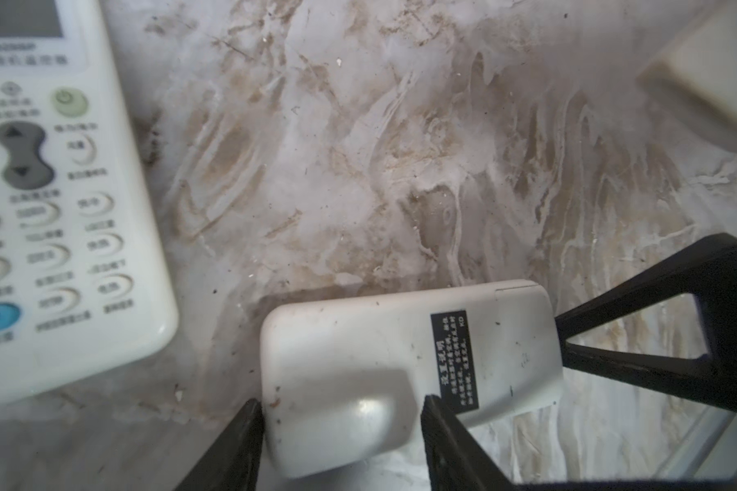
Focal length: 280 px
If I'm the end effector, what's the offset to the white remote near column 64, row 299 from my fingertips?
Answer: 72 mm to the left; 46 mm up; 0 mm forward
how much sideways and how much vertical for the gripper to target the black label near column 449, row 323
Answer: 45 mm to the right; 14 mm up
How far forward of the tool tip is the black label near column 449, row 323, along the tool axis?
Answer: approximately 28 mm
